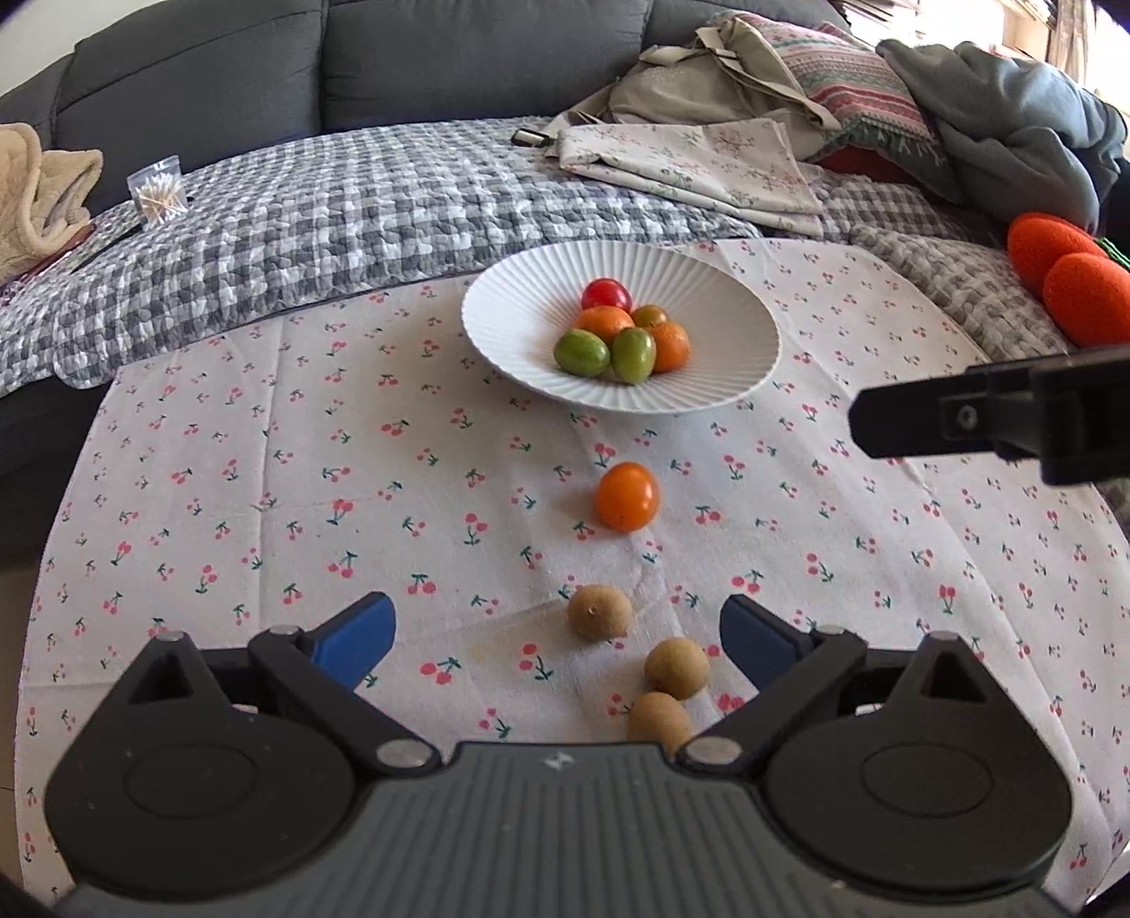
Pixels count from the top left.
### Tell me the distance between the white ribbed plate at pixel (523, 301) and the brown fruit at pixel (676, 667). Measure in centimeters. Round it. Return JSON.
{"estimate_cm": 27}

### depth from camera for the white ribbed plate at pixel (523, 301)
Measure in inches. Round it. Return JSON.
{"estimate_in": 14}

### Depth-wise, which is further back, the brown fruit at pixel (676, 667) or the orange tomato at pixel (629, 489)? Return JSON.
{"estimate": "orange tomato"}

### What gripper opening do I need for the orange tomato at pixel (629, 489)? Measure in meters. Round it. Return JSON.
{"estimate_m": 0.03}

